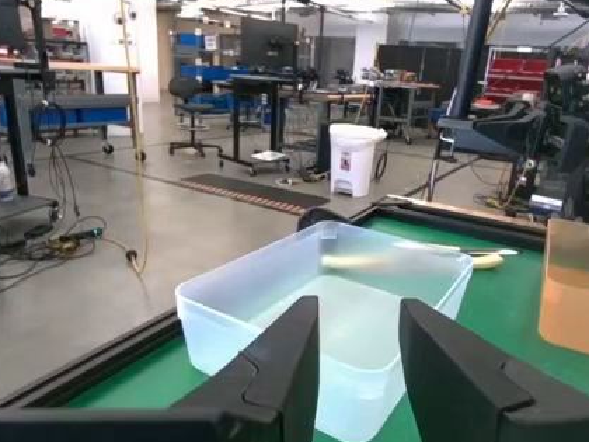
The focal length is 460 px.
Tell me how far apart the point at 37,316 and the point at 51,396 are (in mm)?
2000

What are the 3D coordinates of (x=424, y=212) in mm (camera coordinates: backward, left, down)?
(-827, -239, -15)

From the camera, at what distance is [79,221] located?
3206 mm

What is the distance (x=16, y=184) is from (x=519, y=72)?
545.2cm

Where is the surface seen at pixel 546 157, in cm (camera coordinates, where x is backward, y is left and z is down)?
(-55.4, -31.6, -7.9)

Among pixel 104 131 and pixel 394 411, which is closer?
pixel 394 411

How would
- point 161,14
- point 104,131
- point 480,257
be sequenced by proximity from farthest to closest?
point 161,14 > point 104,131 > point 480,257

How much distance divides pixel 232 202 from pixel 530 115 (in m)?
3.341

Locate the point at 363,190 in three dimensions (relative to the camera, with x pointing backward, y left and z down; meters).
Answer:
(-4.003, -0.617, -0.270)

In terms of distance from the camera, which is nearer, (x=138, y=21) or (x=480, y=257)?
(x=480, y=257)

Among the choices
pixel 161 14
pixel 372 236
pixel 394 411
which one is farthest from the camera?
pixel 161 14

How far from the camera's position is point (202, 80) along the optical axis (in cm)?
484.5

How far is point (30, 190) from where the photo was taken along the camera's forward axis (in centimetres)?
369.3

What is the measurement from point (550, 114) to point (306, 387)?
59.5 cm

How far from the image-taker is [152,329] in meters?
0.399

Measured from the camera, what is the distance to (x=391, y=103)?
588.4 cm

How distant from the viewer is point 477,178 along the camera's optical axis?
14.277ft

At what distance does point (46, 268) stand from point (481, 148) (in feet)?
8.204

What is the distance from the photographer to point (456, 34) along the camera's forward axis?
564.2 centimetres

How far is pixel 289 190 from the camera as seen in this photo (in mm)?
4249

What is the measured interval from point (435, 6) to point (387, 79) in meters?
1.046

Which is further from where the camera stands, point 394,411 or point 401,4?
point 401,4

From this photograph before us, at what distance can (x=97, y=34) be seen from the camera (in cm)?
588.4
